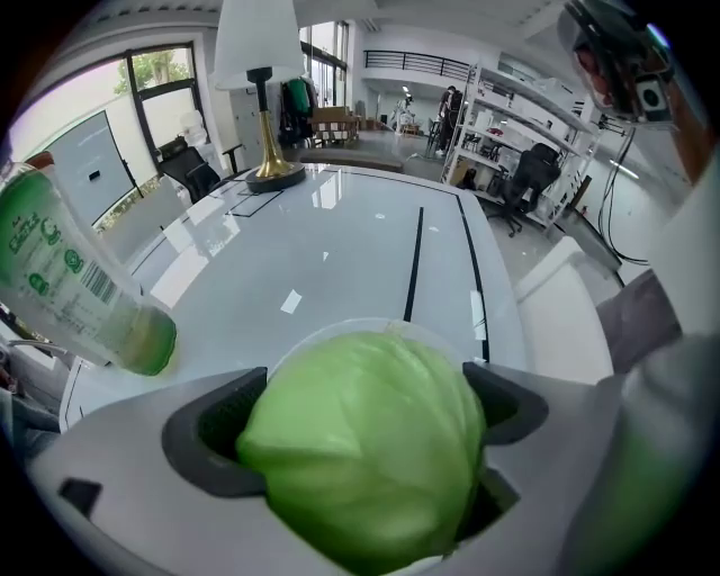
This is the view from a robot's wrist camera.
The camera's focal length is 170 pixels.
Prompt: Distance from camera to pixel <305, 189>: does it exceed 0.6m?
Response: No

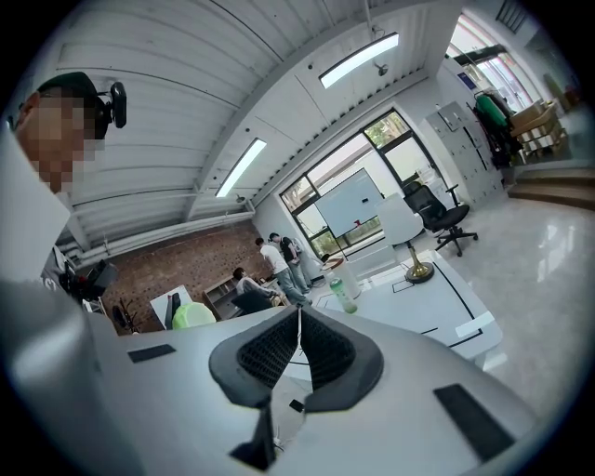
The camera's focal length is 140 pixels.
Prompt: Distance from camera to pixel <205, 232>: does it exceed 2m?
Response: Yes

